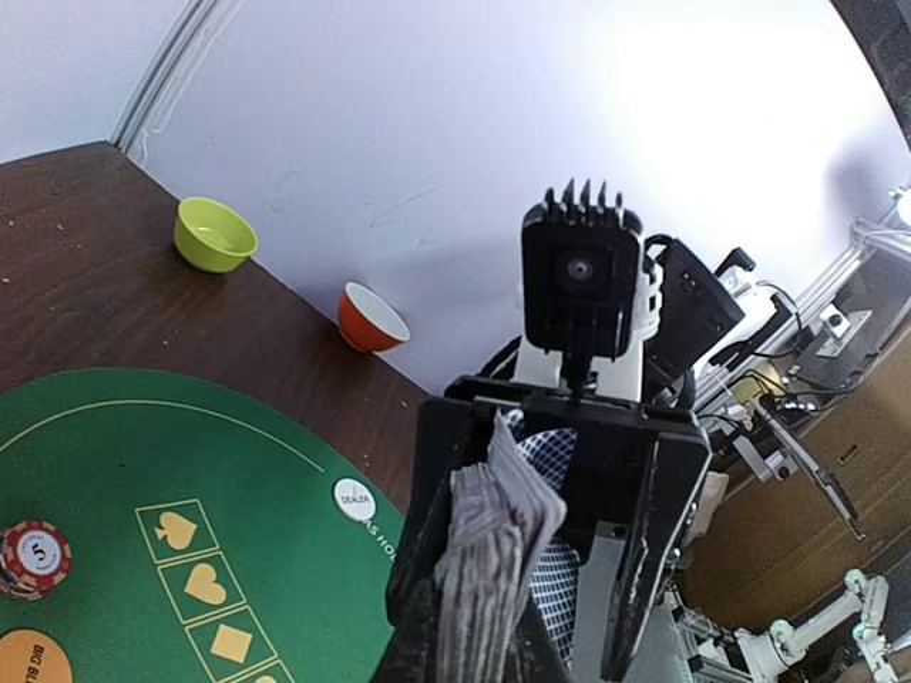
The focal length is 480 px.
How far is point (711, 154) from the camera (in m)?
0.606
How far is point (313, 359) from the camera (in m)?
0.568
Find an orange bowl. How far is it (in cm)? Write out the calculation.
Pixel: (372, 326)
Edge pixels: (341, 296), (392, 347)
Size in pixels = sqrt((392 - 341)^2 + (347 - 296)^2) = 72 px
Actual size ≈ 9.7 cm
Distance from the camera = focal length * actual size / size in pixels = 480 * 9.7 / 72 = 64.7 cm
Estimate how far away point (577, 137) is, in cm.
60.5
